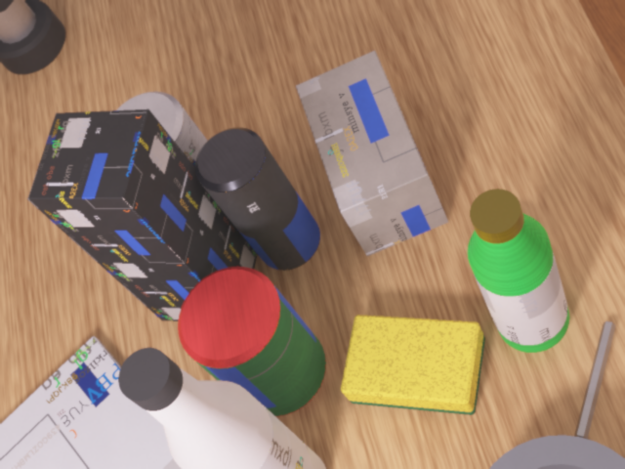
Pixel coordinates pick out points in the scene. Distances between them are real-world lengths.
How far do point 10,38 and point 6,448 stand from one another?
0.405 metres

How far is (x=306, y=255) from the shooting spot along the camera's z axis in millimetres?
812

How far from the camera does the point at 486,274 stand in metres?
0.637

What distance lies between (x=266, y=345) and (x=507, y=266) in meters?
0.166

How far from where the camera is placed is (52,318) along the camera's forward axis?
2.880 feet

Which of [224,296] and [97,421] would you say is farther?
[97,421]

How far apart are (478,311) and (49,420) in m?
0.346

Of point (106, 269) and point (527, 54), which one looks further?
point (527, 54)

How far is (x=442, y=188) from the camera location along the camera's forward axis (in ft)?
2.674

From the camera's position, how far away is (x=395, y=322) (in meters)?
0.743

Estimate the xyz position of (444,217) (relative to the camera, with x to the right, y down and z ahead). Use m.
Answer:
(0.101, -0.013, 0.791)

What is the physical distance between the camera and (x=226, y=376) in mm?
695

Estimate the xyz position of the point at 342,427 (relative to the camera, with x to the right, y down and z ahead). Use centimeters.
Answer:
(2.2, 13.9, 74.8)

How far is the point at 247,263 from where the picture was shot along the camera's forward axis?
0.823m

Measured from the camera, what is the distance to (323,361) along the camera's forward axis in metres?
0.766

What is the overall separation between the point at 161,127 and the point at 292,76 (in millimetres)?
250
